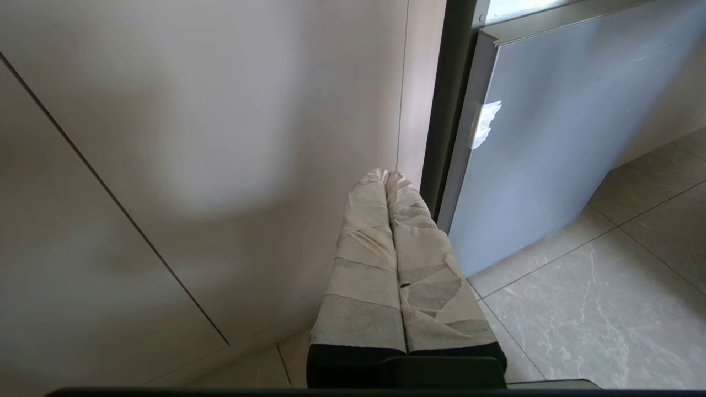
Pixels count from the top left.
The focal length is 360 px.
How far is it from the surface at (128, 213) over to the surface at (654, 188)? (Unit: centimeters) 168.1
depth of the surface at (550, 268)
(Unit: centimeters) 112.3
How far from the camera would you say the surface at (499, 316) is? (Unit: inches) 40.5
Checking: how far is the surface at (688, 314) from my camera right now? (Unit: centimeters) 102.1
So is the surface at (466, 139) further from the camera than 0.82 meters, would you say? No.
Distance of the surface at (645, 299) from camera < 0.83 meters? No.
